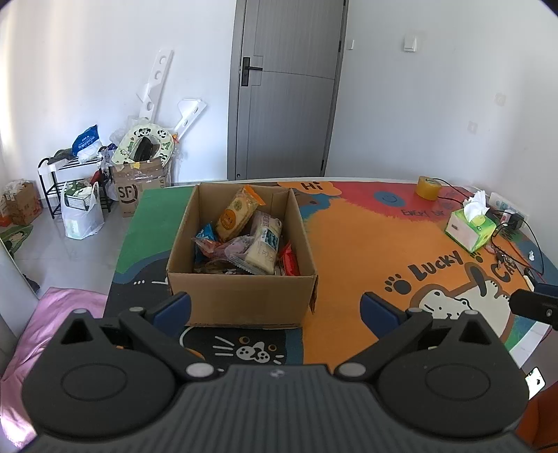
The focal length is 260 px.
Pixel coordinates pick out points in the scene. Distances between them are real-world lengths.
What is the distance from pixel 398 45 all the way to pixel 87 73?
2104 mm

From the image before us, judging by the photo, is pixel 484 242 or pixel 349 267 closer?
pixel 349 267

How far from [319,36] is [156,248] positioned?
200.7 cm

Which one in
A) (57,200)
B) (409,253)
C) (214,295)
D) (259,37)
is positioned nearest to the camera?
(214,295)

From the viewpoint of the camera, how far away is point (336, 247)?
0.46m

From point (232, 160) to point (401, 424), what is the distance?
211.3 cm

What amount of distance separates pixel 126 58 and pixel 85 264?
1441 mm

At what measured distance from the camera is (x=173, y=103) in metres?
1.62

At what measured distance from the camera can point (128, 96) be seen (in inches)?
57.70

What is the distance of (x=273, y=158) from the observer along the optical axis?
211.2 cm

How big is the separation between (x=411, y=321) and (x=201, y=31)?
79.08 inches

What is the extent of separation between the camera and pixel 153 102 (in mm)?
1503

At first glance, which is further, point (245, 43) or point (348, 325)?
point (245, 43)

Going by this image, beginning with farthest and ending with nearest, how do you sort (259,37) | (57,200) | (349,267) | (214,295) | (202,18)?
(57,200)
(259,37)
(202,18)
(349,267)
(214,295)

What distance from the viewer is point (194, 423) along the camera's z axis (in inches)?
1.58

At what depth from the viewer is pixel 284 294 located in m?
0.26

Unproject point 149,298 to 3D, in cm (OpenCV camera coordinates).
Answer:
(-17.8, 9.2, 32.6)

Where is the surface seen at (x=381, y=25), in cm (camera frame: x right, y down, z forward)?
(67.2, -133.0, 115.7)

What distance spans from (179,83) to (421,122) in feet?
5.22

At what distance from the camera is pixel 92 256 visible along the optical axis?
133.2cm

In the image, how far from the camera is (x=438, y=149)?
102.9cm

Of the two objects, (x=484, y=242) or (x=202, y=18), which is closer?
(x=484, y=242)

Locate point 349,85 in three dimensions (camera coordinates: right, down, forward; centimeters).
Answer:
(54.9, -111.4, 167.5)
